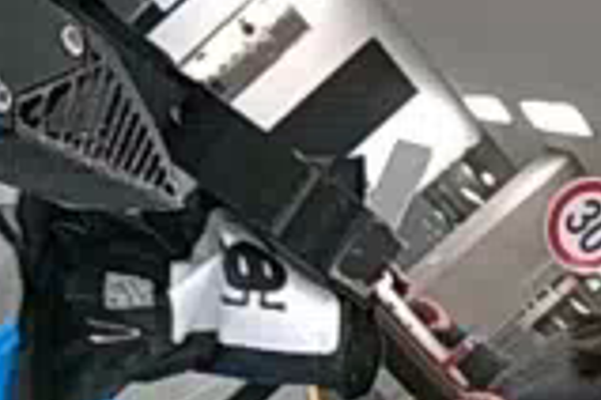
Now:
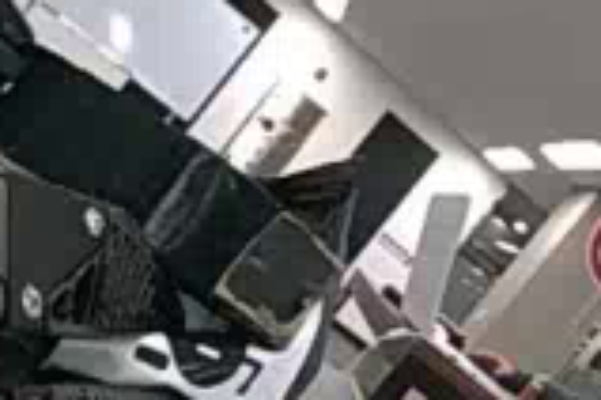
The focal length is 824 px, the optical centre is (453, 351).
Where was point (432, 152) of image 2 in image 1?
[413, 88]
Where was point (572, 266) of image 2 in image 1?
[530, 227]
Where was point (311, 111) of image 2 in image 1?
[296, 23]
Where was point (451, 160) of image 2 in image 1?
[430, 99]
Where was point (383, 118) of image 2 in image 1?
[368, 44]
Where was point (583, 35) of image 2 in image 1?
out of view
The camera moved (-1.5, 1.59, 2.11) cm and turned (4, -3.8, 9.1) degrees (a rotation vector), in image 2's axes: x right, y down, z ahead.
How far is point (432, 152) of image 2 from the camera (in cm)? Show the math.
In image 1: (413, 88)
Lens distortion: small
With the camera's turn undone = (413, 88) rotated by (-4, 3.8, -9.1) degrees = (432, 156)
Parallax in y = 156 - 152 = 4 px, too small to triangulate
Depth ≈ 659.1 cm
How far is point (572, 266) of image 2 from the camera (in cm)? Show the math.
In image 1: (530, 227)
Lens distortion: small
With the camera's turn undone = (530, 227) rotated by (-4, 3.8, -9.1) degrees = (568, 269)
Parallax in x = 568 - 572 = -4 px, too small to triangulate
Depth ≈ 564.0 cm
